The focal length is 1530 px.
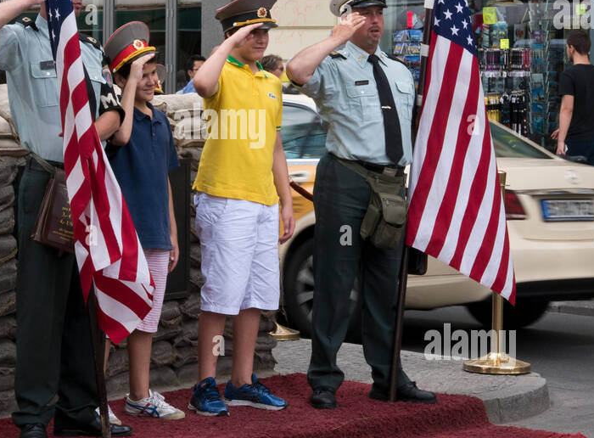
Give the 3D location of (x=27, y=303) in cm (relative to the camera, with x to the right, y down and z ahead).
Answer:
(-118, 37, 666)

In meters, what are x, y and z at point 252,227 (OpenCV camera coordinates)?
(-0.22, 0.04, 7.44)

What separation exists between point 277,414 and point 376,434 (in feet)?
1.64

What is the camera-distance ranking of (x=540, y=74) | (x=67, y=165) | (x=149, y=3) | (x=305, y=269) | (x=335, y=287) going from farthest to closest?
(x=149, y=3) > (x=540, y=74) > (x=305, y=269) > (x=335, y=287) > (x=67, y=165)

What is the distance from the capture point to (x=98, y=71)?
6878 mm

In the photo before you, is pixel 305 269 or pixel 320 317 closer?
pixel 320 317

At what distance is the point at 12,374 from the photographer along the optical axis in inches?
291

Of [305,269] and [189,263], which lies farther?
[305,269]

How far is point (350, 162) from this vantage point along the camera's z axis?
7757mm

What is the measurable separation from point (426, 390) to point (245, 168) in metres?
1.79

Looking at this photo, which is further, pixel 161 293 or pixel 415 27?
pixel 415 27

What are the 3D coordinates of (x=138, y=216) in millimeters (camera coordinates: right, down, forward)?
(-733, -13, 7054)

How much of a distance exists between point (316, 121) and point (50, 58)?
14.4 ft

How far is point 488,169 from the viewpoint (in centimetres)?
825

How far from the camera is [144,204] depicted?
706cm

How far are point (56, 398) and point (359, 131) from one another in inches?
79.4

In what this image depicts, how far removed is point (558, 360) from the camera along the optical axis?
34.1ft

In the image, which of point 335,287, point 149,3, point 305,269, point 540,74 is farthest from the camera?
point 149,3

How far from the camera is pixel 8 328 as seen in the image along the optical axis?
24.3 feet

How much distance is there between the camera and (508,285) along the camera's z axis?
827 cm

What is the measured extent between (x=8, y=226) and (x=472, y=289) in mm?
3894

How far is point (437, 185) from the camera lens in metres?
8.09

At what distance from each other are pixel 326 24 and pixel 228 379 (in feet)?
35.1
